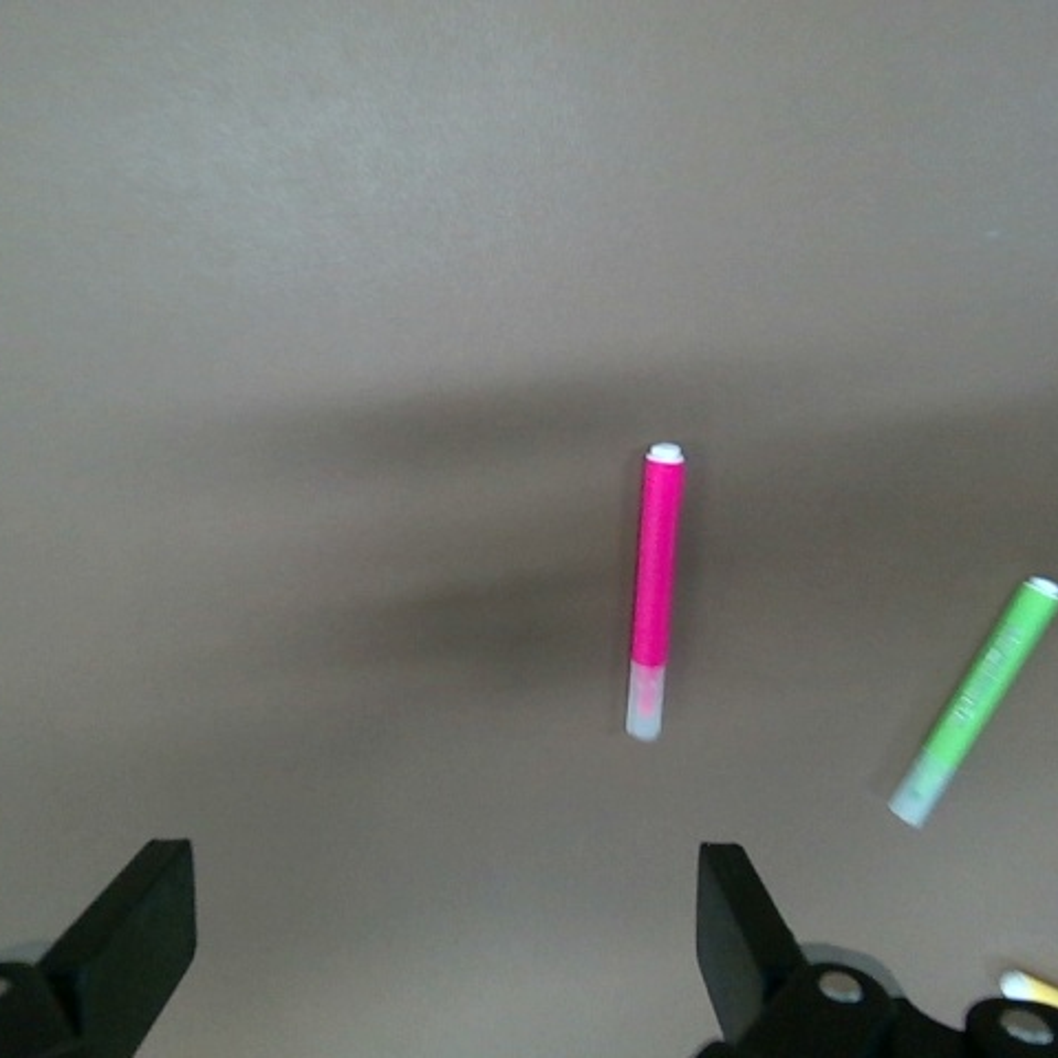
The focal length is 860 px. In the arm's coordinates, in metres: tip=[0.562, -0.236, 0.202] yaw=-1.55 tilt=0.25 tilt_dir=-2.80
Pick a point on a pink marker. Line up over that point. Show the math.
Pink marker: at (664, 457)
Where the gripper would land: (436, 533)
Offset right in the image ~ 0.094 m
Offset up in the image ~ 0.030 m
Image right, in the arm's axes = (cos(yaw), sin(yaw)) = (cos(-1.55), sin(-1.55)) = (0.021, -1.000)
Image up, in the arm's axes = (-sin(yaw), cos(yaw)) = (1.000, 0.021)
Move = offset right * image right + offset up * image up = 0.094 * (0.021, -1.000) + 0.030 * (1.000, 0.021) = (0.032, -0.093) m
New position = tip + move = (0.562, -0.236) + (0.032, -0.093) = (0.594, -0.329) m
Length of the move = sqrt(0.032**2 + (-0.093)**2) = 0.098 m
Lined up already (within 0.02 m)? 0.098 >= 0.02, so no
